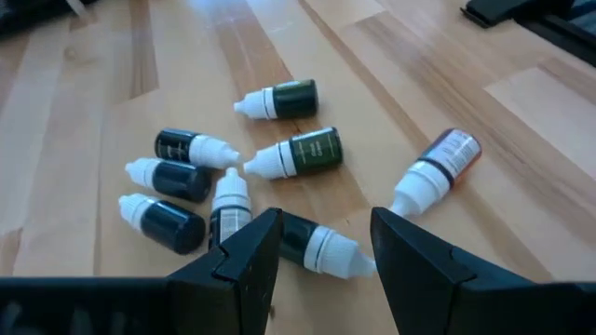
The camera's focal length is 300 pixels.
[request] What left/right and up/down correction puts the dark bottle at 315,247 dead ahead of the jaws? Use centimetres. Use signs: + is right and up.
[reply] (-0.4, -1.0)
